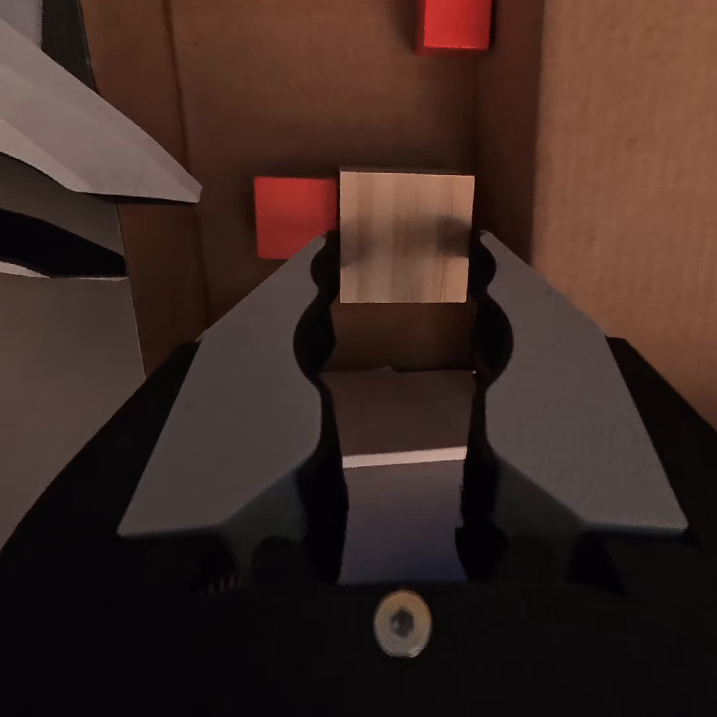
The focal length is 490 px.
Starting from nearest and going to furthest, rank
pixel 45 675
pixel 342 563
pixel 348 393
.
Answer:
pixel 45 675, pixel 348 393, pixel 342 563

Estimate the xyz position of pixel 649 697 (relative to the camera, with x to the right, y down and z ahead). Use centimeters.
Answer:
(2.7, 3.0, 4.8)

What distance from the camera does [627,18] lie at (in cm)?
10.1

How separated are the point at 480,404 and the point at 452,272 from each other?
0.07 m

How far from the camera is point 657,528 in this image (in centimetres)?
6.3

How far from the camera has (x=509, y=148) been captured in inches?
5.34

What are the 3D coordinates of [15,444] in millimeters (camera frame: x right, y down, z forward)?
(-129, 29, 214)

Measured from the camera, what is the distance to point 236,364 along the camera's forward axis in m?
0.09

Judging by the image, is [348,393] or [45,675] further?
[348,393]

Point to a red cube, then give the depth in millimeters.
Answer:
(294,214), 152 millimeters

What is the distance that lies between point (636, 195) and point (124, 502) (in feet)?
0.42

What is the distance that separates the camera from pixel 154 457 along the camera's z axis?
7.9cm

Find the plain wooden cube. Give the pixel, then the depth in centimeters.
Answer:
[404,236], 14.0 centimeters

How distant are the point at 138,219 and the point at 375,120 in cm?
8.4

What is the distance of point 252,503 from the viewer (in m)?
0.07

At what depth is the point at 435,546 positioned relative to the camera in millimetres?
242

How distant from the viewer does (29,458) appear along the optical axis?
0.22m

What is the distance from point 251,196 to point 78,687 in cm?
14.8
